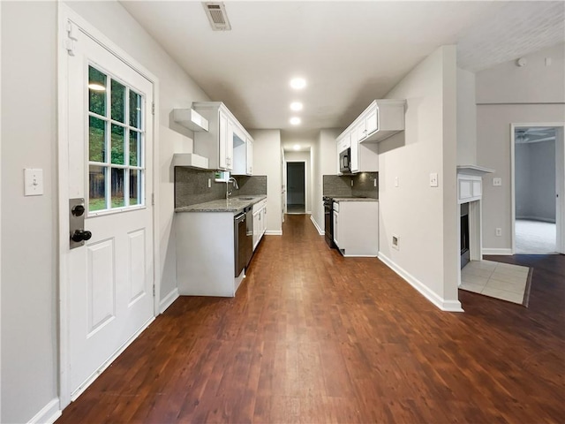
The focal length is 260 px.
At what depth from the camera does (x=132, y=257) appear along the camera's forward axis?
193 centimetres

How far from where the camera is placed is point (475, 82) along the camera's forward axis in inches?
154

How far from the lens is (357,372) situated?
1.56 meters

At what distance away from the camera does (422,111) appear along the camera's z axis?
2.72m

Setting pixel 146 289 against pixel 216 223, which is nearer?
pixel 146 289

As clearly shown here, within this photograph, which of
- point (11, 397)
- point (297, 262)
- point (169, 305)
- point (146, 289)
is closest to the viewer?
point (11, 397)

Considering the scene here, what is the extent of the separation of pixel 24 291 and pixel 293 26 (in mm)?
2465

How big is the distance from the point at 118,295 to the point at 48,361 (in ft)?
1.76

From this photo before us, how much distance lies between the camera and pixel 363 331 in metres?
2.01

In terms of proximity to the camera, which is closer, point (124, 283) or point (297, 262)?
point (124, 283)

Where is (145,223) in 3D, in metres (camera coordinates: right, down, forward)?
(-1.11, 0.10, 2.09)

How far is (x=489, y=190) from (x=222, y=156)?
167 inches

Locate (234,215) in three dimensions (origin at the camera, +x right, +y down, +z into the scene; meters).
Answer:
(-0.51, 0.04, 2.72)

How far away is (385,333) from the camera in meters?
1.98

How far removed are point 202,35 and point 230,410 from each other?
2757 mm

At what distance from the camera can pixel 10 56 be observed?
1066 millimetres

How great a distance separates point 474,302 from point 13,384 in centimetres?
337

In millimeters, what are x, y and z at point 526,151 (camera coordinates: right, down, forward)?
(7632, -1891, 8094)

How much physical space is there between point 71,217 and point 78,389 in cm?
94

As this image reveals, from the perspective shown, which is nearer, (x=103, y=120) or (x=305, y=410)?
(x=305, y=410)

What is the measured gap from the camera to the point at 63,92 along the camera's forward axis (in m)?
1.32

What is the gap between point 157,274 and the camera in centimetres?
228

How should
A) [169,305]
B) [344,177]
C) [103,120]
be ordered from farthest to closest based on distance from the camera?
1. [344,177]
2. [169,305]
3. [103,120]
